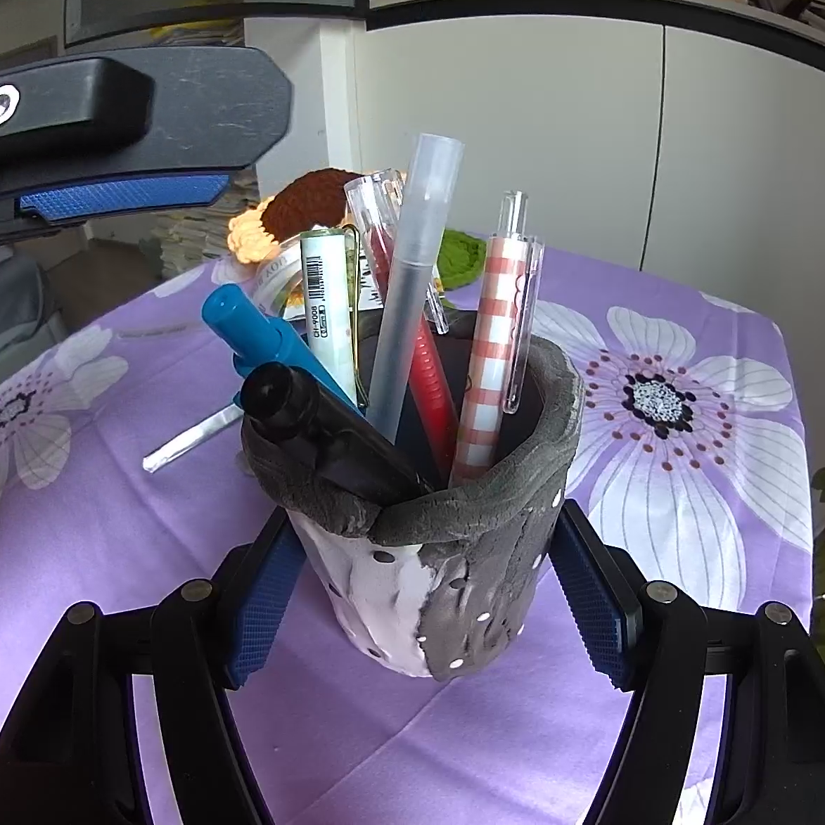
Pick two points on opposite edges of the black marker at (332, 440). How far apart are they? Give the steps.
True span ≈ 1.1 cm
Endpoints: (310, 468), (355, 413)
Span in pixels = sqrt((355 - 310)^2 + (468 - 413)^2) = 71 px
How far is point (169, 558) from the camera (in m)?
0.15
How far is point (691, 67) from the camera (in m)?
0.36
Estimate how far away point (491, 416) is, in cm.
9.6
